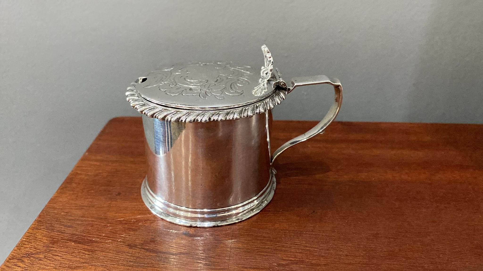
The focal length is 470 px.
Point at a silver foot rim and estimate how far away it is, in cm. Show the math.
Position in the image: (207, 213)
Endpoints: (151, 210), (269, 201)
Apparent size = √((269 − 151)² + (210 − 201)²) = 118 px
Physical size ≈ 5.5 cm
Depth = focal length × physical size / apparent size = 470 × 5.5 / 118 = 21.9 cm
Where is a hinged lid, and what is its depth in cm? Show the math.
Position in the image: (207, 91)
Endpoints: (127, 97), (284, 85)
Apparent size = √((284 − 127)² + (97 − 85)²) = 157 px
Physical size ≈ 6.7 cm
Depth = focal length × physical size / apparent size = 470 × 6.7 / 157 = 20.1 cm
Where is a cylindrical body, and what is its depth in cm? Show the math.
Position in the image: (208, 169)
Endpoints: (146, 176), (270, 161)
Apparent size = √((270 − 146)² + (176 − 161)²) = 125 px
Physical size ≈ 5.6 cm
Depth = focal length × physical size / apparent size = 470 × 5.6 / 125 = 21.1 cm
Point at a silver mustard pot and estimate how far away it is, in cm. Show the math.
Position in the image: (214, 138)
Endpoints: (153, 213), (272, 60)
Apparent size = √((272 − 153)² + (213 − 60)²) = 194 px
Physical size ≈ 8.6 cm
Depth = focal length × physical size / apparent size = 470 × 8.6 / 194 = 20.8 cm
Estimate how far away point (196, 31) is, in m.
0.30
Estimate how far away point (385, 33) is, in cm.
29.6
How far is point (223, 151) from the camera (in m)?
0.20
